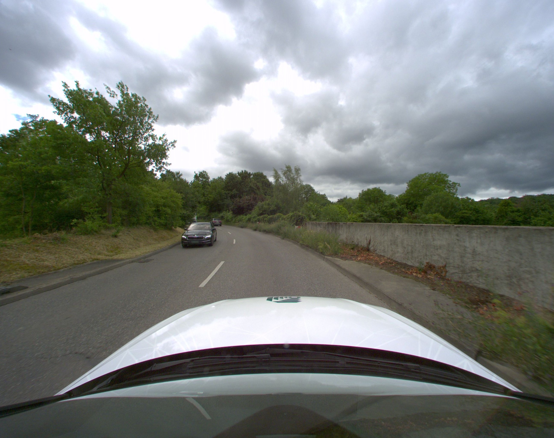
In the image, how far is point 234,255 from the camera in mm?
9234

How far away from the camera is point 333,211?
38.4 metres

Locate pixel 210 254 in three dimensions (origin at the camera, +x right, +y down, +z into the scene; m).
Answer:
(-3.21, 1.65, 9.47)

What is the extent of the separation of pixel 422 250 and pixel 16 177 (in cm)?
2117

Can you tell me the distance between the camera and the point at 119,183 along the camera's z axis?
11843 mm

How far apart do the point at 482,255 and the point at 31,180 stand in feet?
66.6

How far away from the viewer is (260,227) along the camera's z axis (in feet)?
80.0

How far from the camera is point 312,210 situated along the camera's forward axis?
4193 centimetres

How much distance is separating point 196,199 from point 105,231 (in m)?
17.6

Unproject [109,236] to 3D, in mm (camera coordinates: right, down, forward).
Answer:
(-8846, 975, 10712)

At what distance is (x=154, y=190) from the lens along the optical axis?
18.4m

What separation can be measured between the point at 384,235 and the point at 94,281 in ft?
28.2

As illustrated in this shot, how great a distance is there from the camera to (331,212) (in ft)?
126

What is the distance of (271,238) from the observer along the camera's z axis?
17463mm

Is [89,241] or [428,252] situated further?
[89,241]

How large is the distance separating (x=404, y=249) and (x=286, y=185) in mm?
31269

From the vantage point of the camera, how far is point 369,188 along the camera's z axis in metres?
77.4

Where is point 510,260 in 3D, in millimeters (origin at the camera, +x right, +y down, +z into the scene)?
(3653, 672, 3299)

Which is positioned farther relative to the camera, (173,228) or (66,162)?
(173,228)

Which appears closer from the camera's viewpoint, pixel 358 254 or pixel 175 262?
pixel 358 254

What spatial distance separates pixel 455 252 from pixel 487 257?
64 centimetres

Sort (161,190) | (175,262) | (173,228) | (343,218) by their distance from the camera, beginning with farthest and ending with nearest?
(343,218) > (173,228) > (161,190) > (175,262)

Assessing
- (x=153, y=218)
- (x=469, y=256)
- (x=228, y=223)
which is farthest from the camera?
(x=228, y=223)
